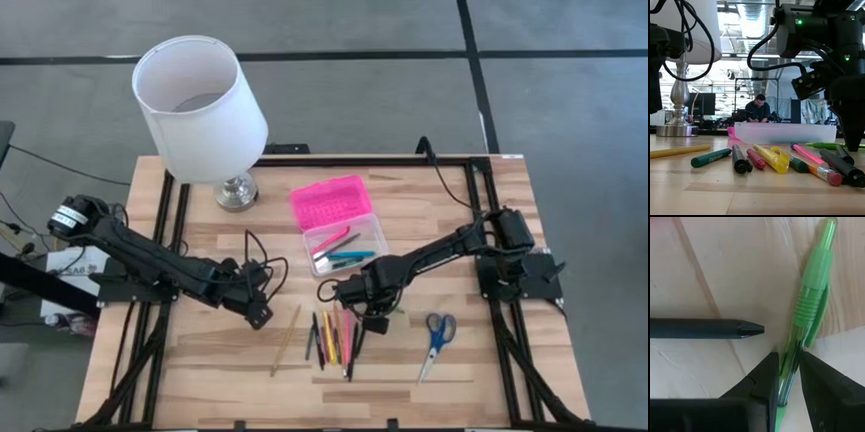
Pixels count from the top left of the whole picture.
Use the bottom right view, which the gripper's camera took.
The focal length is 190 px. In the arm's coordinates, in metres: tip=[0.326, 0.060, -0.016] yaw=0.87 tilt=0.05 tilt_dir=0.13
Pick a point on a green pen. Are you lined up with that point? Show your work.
Green pen: at (809, 294)
Where the gripper would land: (790, 358)
Offset right in the image ≈ 0.007 m
Offset up in the image ≈ 0.038 m
Image right, in the arm's axes = (cos(yaw), sin(yaw)) = (cos(0.87), sin(0.87)) = (0.645, 0.764)
Image up, in the arm's axes = (-sin(yaw), cos(yaw)) = (-0.764, 0.645)
Move = offset right × image right + offset up × image up = 0.007 × (0.645, 0.764) + 0.038 × (-0.764, 0.645) = (-0.025, 0.030) m
New position = tip + move = (0.326, 0.060) + (-0.025, 0.030) = (0.301, 0.090) m
Distance to move = √((-0.025)² + 0.030²) = 0.039 m
Lined up (within 0.02 m)? 0.039 ≥ 0.02, so no
